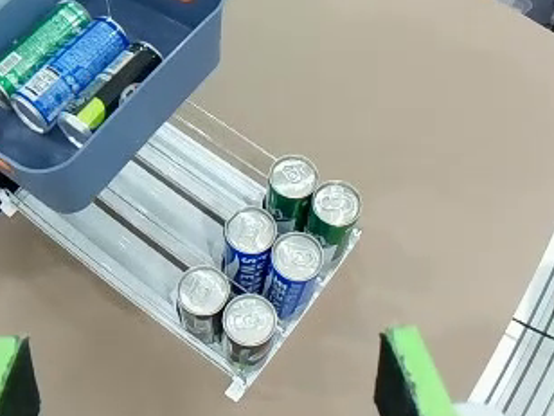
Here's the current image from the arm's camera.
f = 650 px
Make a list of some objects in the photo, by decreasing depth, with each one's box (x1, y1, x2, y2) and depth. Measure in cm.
1. metal can rack: [4, 104, 360, 402]; 79.4 cm
2. green soda can: [264, 155, 318, 234]; 66.2 cm
3. blue soda can: [13, 16, 128, 133]; 64.9 cm
4. green soda can: [306, 182, 362, 265]; 64.4 cm
5. blue soda can: [221, 207, 277, 295]; 63.2 cm
6. blue soda can: [264, 232, 324, 321]; 61.4 cm

